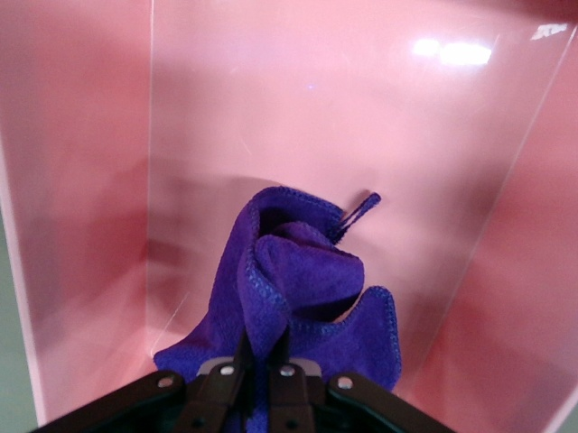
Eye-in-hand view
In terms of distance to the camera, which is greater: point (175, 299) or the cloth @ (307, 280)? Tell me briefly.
Point (175, 299) is further away.
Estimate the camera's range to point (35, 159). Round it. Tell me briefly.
The depth is 5 inches.
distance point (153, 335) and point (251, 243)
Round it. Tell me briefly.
About 7 inches, straight-line.
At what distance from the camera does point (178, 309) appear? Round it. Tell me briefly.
Approximately 10 inches.
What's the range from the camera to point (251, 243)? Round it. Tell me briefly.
Close to 6 inches.
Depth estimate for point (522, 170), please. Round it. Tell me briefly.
I'd say 8 inches.
